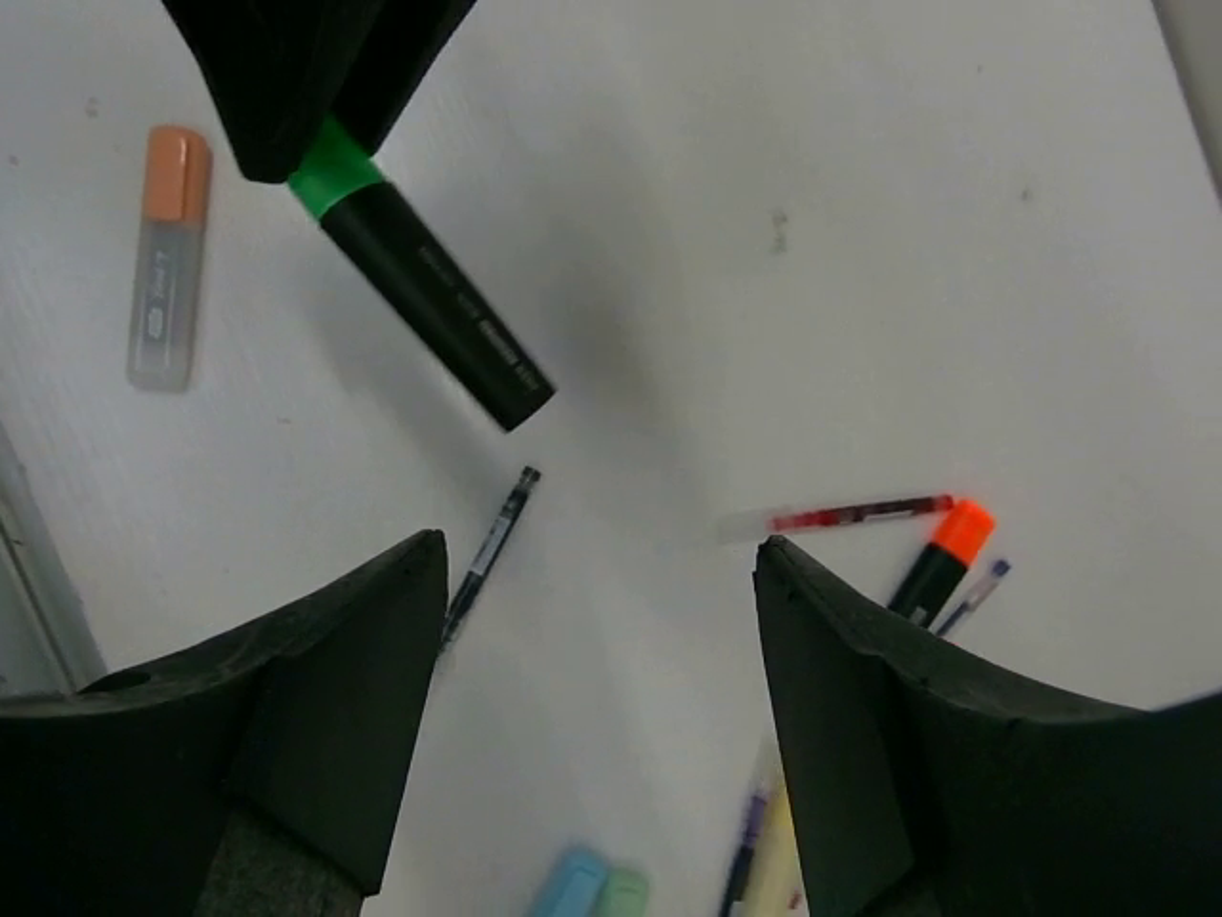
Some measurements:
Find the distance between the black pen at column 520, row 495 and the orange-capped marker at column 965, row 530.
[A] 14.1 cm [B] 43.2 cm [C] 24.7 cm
C
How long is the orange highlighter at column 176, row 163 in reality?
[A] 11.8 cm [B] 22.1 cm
A
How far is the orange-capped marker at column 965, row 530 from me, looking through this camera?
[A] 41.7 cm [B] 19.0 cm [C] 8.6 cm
A
